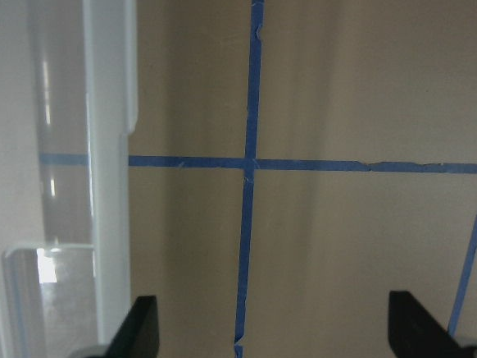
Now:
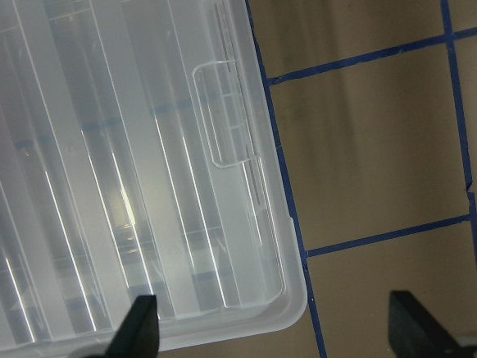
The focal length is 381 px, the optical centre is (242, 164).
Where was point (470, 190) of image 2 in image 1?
[239, 344]
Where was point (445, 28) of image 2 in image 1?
[247, 150]
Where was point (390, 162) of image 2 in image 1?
[145, 293]
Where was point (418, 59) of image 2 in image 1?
[203, 180]
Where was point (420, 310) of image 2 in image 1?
on the gripper
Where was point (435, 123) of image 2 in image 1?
[211, 261]
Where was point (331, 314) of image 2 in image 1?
out of view
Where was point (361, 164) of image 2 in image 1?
hidden
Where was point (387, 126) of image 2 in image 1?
[147, 250]
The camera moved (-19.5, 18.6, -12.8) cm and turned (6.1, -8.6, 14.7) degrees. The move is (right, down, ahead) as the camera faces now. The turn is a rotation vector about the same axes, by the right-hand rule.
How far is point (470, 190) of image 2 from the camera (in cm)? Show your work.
Match in image 1: (239, 344)
Lens distortion: small
With the camera's turn undone = (239, 344) rotated by (-6.1, 8.6, -14.7) degrees = (353, 387)
Parallax in y = 387 - 190 = 197 px
Pixels from centre = 387 - 164 = 223 px
Depth = (focal length * move down - pixels from centre * move ahead) / parallax = (381 * 18.6 - 223 * (-12.8)) / 197 = (7086.6 - (-2854.4)) / 197 = 9941 / 197 = 50.5 cm
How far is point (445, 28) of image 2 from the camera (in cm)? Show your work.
Match in image 1: (247, 150)
Lens distortion: small
With the camera's turn undone = (247, 150) rotated by (-6.1, 8.6, -14.7) degrees = (306, 182)
Parallax in y = 182 - 28 = 154 px
Pixels from centre = 182 - 164 = 18 px
Depth = (focal length * move down - pixels from centre * move ahead) / parallax = (381 * 18.6 - 18 * (-12.8)) / 154 = (7086.6 - (-230.4)) / 154 = 7317 / 154 = 47.5 cm
